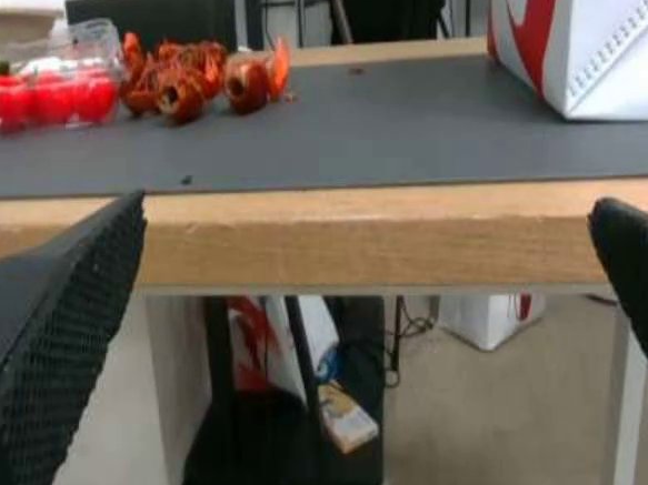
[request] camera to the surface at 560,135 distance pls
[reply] 27.4 centimetres
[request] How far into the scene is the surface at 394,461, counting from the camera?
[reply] 127.6 centimetres
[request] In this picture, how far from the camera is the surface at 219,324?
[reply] 118.2 centimetres
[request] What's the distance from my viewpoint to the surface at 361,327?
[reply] 153.1 centimetres
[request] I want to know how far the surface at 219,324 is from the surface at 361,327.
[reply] 48.4 centimetres
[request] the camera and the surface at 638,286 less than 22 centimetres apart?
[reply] yep
